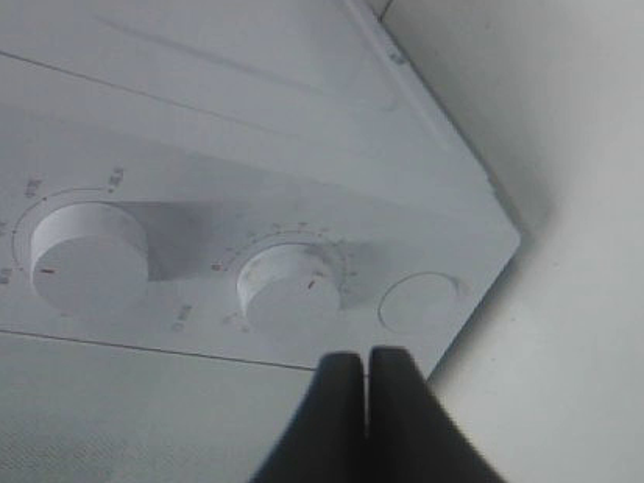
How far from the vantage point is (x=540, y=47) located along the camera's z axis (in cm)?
36.8

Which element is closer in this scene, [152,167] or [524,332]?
[152,167]

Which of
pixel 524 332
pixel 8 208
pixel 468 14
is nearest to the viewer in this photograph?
pixel 8 208

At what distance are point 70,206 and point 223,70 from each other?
98mm

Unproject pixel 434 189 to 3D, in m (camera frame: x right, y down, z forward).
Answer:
(0.047, -0.022, 0.324)

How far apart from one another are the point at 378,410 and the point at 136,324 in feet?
0.718

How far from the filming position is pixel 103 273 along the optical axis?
0.871ft

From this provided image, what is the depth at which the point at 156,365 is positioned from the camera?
32.0cm

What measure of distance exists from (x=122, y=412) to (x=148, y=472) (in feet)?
0.145

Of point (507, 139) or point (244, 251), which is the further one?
point (507, 139)

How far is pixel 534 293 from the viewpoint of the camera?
330 millimetres

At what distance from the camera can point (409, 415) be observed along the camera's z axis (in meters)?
0.096

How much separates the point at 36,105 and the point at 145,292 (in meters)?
0.083

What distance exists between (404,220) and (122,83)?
0.117m

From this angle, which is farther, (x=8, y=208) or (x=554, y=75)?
(x=554, y=75)

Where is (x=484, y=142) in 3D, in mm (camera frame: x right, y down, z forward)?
(81, -50, 385)

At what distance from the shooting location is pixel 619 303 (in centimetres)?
28.7

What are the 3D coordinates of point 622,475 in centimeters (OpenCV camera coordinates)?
(10.2, 7.9, 26.6)

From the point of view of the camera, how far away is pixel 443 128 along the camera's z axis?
387 millimetres

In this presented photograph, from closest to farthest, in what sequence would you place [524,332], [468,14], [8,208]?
[8,208]
[524,332]
[468,14]

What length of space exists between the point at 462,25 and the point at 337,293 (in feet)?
0.669

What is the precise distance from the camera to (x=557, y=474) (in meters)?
0.291

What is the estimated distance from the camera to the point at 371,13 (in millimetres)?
514
